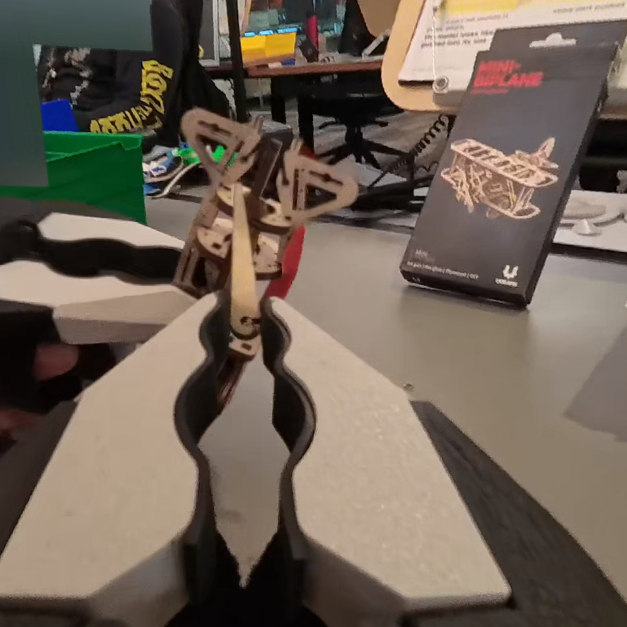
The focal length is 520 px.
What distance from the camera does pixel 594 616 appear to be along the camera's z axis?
0.06m

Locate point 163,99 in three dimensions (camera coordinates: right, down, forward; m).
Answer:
(-0.395, -0.540, 1.346)

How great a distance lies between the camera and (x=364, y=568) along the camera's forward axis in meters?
0.07

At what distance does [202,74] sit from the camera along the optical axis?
151.1 centimetres

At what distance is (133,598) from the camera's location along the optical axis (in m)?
0.06

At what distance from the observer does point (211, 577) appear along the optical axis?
197mm

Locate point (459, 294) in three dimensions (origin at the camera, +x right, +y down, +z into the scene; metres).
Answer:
(0.107, -0.013, 0.420)

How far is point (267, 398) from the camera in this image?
304mm

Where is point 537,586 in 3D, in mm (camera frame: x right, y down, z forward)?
(27, 34, 66)

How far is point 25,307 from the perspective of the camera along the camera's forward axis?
0.566ft

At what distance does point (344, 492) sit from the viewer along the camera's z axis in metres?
0.08

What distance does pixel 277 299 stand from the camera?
0.13 meters
